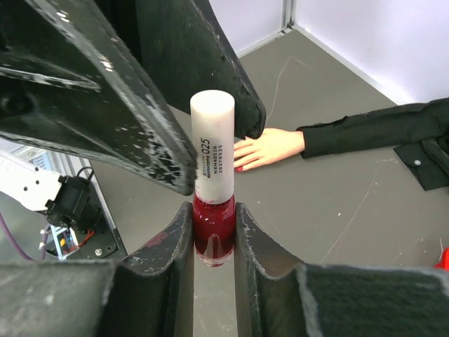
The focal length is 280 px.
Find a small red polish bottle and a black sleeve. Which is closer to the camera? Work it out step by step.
Small red polish bottle: at (211, 105), depth ≈ 9.0 cm
Black sleeve: at (409, 123), depth ≈ 57.9 cm
Depths: 9.0 < 57.9
Closer to the camera: small red polish bottle
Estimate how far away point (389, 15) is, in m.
0.601
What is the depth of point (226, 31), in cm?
81.0
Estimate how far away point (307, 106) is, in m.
0.689
